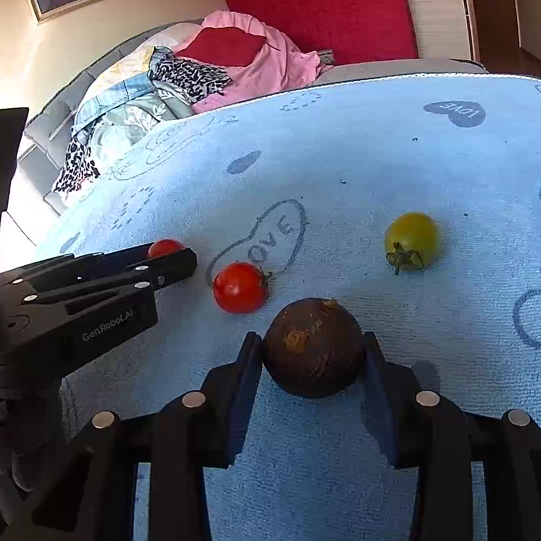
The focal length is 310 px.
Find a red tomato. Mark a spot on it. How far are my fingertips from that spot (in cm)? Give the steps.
Where the fingertips would meet: pixel (310, 349), depth ≈ 12.9 cm
Red tomato: pixel (240, 286), depth ≈ 14.8 cm
Ahead = object depth - fingertip depth = 14.8 - 12.9 = 1.9 cm
Right of the fingertips ≈ -3.4 cm
Down from the fingertips ≈ -2.5 cm
Total distance = √(ahead² + right² + down²) = √(1.9² + (-3.4)² + (-2.5)²) = 4.6 cm
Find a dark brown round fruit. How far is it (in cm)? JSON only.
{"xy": [312, 341], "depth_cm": 10.6}
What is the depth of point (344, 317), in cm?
11.2
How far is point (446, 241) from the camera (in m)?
0.156
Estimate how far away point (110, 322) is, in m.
0.101
